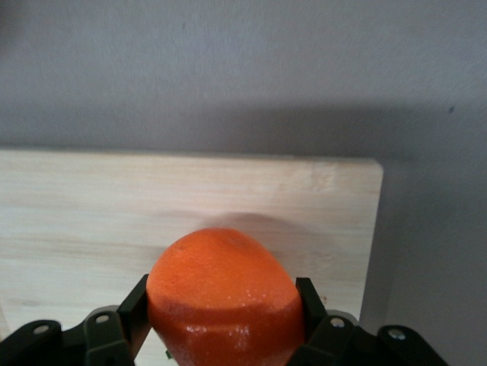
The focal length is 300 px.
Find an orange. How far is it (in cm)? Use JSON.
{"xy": [224, 308], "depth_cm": 11.6}
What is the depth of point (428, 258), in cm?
18.5
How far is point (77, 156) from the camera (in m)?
0.17
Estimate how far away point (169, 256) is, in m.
0.14
